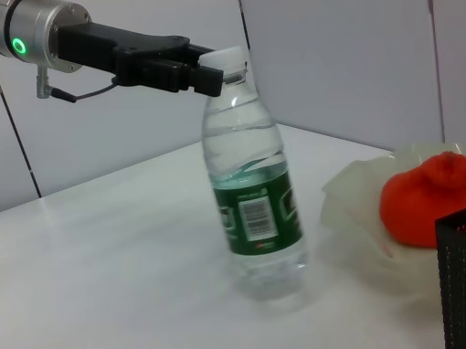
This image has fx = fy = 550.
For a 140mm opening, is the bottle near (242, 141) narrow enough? Yes
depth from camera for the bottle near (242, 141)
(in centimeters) 42.6cm
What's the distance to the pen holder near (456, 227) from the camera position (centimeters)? 28.9cm
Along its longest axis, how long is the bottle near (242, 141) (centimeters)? 20.3cm
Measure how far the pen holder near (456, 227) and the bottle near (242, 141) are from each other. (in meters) 0.177m
